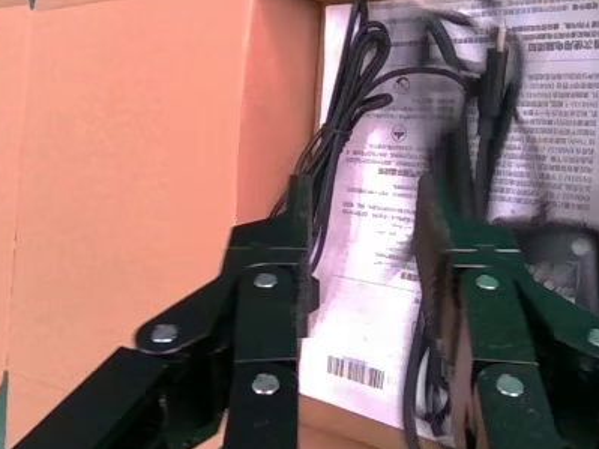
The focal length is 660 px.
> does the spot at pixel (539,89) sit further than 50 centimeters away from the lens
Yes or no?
no
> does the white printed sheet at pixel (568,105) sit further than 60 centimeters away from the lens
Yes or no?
no
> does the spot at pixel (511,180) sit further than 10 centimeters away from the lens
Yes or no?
yes
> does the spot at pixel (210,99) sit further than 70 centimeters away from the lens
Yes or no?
no
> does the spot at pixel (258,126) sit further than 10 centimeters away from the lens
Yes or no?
yes
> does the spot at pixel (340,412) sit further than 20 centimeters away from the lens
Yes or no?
yes
